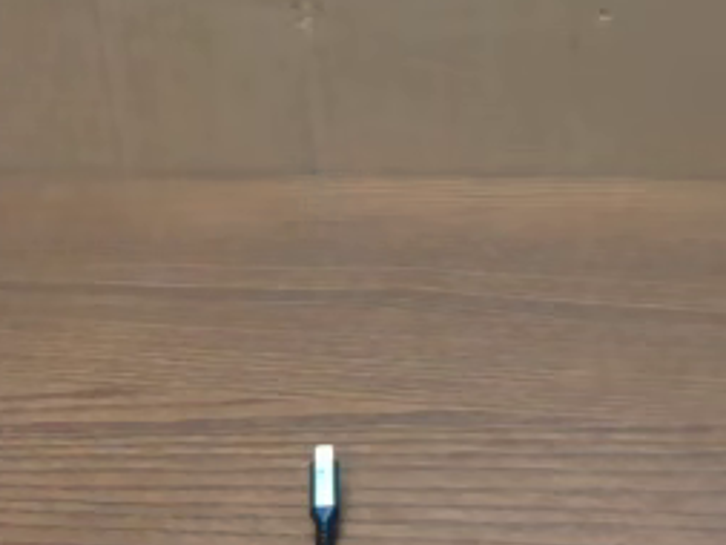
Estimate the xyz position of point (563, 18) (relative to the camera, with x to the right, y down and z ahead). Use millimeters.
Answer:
(128, -162, 584)

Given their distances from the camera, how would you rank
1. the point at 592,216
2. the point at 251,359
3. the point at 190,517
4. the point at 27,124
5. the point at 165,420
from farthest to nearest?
the point at 27,124
the point at 592,216
the point at 251,359
the point at 165,420
the point at 190,517

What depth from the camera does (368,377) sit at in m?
0.448

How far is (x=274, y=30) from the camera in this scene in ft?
2.043

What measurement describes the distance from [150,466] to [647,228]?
0.325 meters

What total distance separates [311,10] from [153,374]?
278mm

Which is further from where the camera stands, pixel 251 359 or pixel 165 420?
pixel 251 359

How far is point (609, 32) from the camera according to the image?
583mm

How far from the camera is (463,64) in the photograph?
610 millimetres

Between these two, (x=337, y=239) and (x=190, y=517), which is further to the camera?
(x=337, y=239)

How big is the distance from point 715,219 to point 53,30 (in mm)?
466

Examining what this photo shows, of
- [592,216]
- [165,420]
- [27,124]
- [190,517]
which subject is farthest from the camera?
[27,124]

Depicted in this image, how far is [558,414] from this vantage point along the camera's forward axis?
1.363 feet

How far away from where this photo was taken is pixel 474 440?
15.90 inches

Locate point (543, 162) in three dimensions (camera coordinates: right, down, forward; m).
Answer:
(0.123, -0.076, 0.633)

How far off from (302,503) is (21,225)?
13.70 inches

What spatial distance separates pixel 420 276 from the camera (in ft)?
1.733

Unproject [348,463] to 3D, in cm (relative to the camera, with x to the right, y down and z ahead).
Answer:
(-0.6, 7.9, 39.7)

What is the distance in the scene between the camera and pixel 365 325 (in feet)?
1.606

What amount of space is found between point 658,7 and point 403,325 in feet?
0.874

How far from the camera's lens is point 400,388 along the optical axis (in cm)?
44.0

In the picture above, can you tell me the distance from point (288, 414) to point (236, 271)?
144mm

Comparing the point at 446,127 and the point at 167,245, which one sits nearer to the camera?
the point at 167,245
